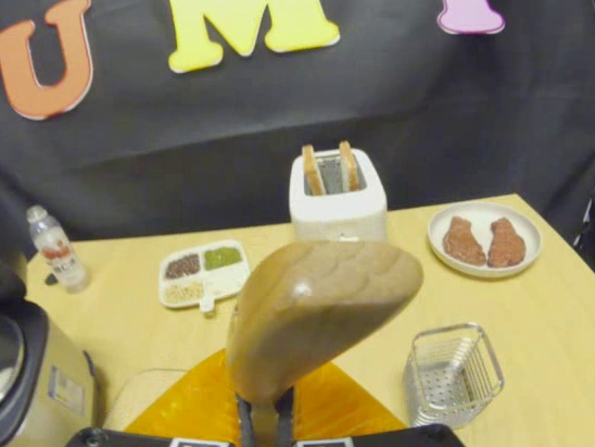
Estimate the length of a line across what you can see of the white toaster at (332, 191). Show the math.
Actual size ≈ 12.8 cm
Edges: (289, 191), (384, 191)
Apparent size = 384 - 289 = 95 px
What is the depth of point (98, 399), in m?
0.371
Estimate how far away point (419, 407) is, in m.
0.248
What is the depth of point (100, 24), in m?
0.617
